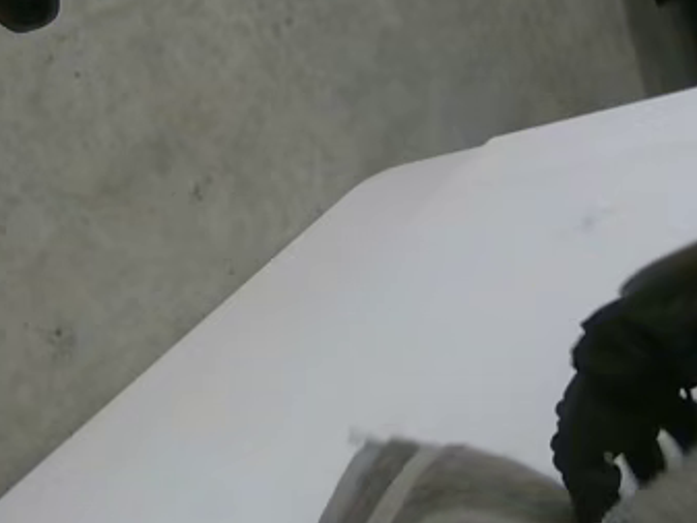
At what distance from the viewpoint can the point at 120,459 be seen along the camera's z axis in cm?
60.3

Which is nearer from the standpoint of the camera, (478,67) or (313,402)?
(313,402)

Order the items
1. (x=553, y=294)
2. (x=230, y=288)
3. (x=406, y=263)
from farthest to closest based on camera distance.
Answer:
(x=230, y=288) → (x=406, y=263) → (x=553, y=294)

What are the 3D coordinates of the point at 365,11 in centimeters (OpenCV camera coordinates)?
(2.1, -32.5, 103.1)

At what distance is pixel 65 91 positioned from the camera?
72.3 centimetres

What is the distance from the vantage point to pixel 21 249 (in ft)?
2.238

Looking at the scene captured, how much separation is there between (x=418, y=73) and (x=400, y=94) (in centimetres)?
5.7

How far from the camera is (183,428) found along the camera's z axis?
1.961ft

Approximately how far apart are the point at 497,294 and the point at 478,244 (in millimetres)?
92

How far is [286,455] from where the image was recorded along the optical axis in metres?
0.494

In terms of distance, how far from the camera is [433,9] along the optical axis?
1.141 metres

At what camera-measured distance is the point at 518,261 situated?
0.576 m

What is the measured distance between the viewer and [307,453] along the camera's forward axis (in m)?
0.485

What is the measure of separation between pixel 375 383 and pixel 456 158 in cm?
42.3

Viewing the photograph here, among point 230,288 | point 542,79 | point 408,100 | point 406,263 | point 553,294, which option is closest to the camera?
point 553,294

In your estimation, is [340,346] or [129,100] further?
[129,100]

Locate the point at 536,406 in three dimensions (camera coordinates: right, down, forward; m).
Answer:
(0.096, 0.073, 0.422)

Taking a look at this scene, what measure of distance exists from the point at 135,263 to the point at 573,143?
1.377 ft

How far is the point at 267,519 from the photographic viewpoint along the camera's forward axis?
1.455ft

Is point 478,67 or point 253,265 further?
point 478,67

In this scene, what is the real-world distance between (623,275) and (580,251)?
2.33 inches

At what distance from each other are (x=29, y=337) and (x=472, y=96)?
74.4 centimetres

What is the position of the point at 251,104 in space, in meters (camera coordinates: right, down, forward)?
(-0.107, -0.173, 0.880)
